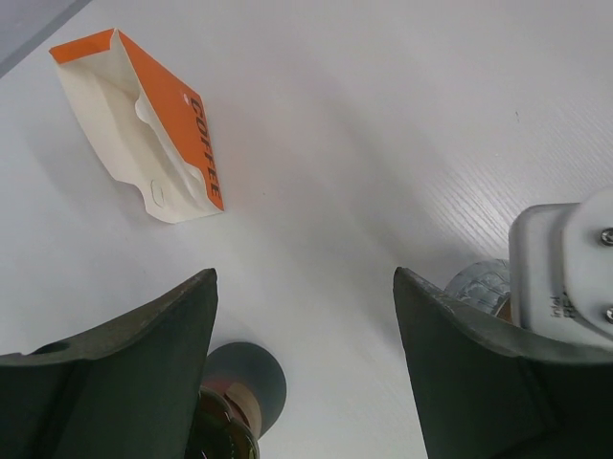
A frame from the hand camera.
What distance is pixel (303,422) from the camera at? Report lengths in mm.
about 362 millimetres

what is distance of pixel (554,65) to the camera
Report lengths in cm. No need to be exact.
about 36 centimetres

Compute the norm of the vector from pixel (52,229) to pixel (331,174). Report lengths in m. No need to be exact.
about 0.30 metres

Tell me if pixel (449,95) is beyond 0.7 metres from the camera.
no

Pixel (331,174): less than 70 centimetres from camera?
yes

